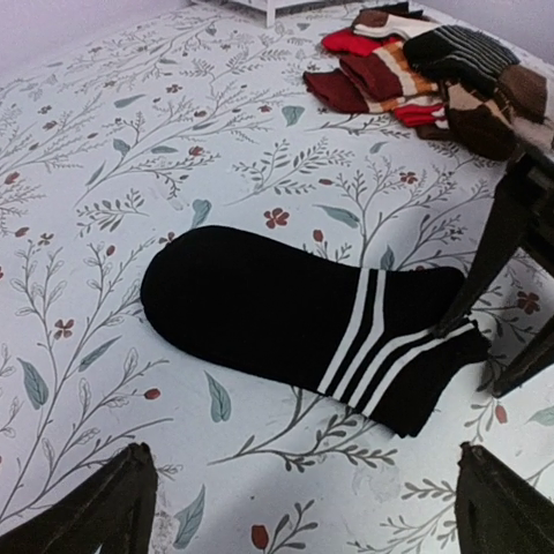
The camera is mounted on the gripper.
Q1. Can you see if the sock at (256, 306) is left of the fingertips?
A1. yes

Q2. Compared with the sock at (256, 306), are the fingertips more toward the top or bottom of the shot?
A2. bottom

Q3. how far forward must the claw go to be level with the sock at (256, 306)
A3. roughly 11.3 centimetres

